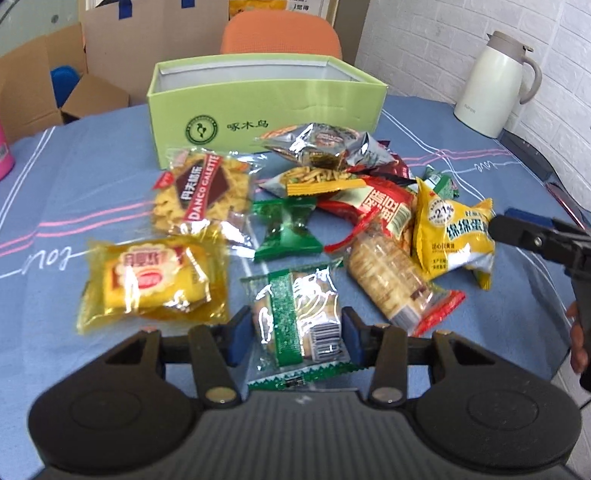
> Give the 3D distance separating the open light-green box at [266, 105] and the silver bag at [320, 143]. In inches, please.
3.9 in
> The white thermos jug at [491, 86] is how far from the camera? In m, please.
0.443 m
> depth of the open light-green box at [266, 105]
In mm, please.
277 mm
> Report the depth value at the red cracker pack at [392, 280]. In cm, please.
18.9 cm
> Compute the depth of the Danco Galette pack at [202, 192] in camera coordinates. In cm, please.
22.5 cm
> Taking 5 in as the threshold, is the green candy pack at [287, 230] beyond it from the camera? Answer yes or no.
yes
